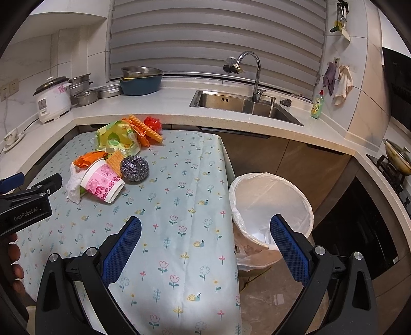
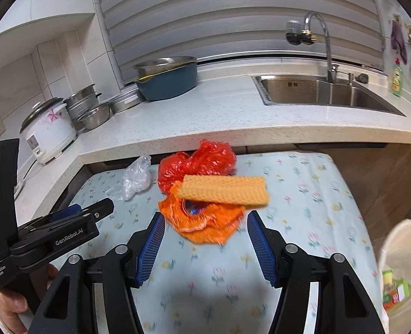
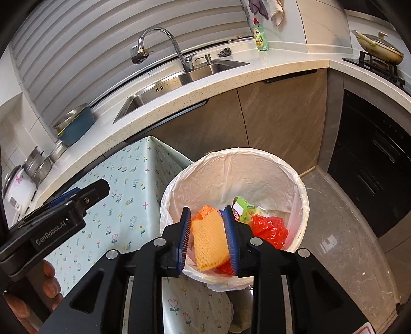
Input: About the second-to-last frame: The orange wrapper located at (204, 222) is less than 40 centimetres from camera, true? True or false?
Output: True.
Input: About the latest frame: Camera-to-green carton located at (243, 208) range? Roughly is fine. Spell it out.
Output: Thirty centimetres.
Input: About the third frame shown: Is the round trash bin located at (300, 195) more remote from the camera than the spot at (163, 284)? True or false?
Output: True.
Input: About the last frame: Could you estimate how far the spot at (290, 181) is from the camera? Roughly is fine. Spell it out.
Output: Twenty-five centimetres.
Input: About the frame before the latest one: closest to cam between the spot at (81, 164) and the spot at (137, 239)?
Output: The spot at (137, 239).
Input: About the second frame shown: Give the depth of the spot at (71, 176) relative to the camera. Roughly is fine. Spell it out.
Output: Forty-one centimetres.
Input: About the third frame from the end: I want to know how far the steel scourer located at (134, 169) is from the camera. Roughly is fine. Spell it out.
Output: Thirty-five centimetres.
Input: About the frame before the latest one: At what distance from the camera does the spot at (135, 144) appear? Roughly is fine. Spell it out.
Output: Thirty-eight centimetres.
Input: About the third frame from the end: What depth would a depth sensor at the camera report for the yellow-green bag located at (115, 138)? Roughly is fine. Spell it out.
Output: Forty-three centimetres.
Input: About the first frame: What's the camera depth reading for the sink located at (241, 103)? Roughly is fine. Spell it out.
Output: Ninety-eight centimetres.
